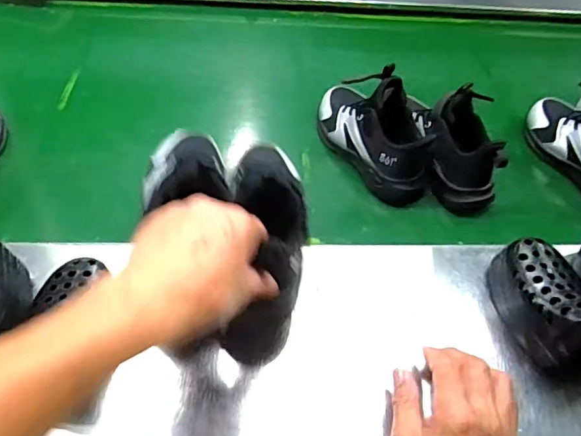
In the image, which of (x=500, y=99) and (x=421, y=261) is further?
(x=500, y=99)

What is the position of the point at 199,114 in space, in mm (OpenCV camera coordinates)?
(-130, -148, 696)

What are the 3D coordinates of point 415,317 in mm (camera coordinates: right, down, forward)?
(143, 113, 561)

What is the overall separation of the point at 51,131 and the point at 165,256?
46.2 centimetres

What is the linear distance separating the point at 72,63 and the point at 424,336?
2.082ft

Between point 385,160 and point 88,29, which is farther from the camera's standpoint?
point 88,29

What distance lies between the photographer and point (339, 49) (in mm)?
824

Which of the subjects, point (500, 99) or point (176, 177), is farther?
point (500, 99)

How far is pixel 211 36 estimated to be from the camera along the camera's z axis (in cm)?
80.1

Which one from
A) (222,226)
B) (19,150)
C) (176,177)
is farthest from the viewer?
(19,150)

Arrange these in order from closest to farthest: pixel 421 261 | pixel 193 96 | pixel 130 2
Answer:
1. pixel 421 261
2. pixel 193 96
3. pixel 130 2

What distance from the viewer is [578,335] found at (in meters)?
0.413

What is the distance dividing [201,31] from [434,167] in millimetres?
449

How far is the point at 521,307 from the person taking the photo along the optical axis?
1.517 feet

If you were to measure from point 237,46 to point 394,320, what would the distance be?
19.77 inches

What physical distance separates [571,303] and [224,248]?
311 mm

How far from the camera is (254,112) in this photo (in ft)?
2.327

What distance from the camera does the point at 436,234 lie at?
596 millimetres

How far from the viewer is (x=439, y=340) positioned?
541 millimetres

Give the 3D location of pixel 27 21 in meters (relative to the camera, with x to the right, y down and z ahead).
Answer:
(-0.437, -0.326, 0.804)

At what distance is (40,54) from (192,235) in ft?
1.992

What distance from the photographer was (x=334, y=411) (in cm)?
56.9

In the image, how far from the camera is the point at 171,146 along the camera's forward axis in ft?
1.615
